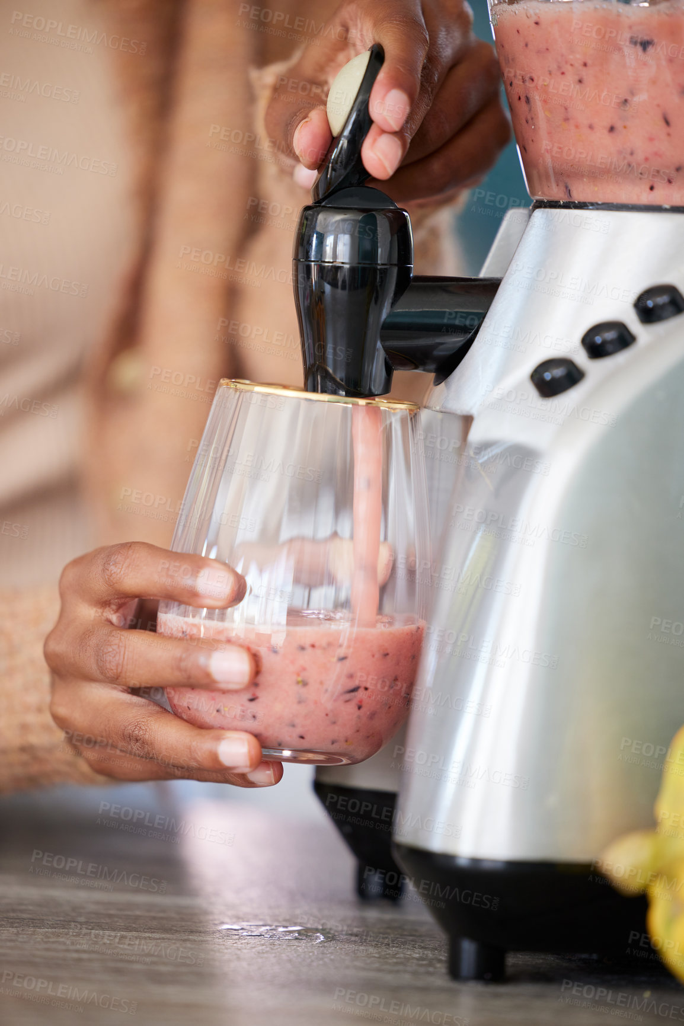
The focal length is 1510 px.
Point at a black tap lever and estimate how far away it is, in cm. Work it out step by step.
Pixel: (373, 278)
Endpoints: (370, 50), (389, 389)
Size in pixels = sqrt((389 - 370)^2 + (389 - 50)^2) = 340 px
Actual size: about 11.7 cm
Distance = focal length * actual size / size in pixels = 1510 * 11.7 / 340 = 52.0 cm
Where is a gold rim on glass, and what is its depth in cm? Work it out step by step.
Pixel: (313, 394)
Endpoints: (219, 382), (419, 408)
Size in pixels = sqrt((419 - 219)^2 + (408 - 382)^2) = 202 px
Actual size: about 7.1 cm
Distance = focal length * actual size / size in pixels = 1510 * 7.1 / 202 = 53.1 cm
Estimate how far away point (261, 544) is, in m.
0.52
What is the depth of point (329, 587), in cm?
52.0
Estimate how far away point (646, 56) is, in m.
0.50
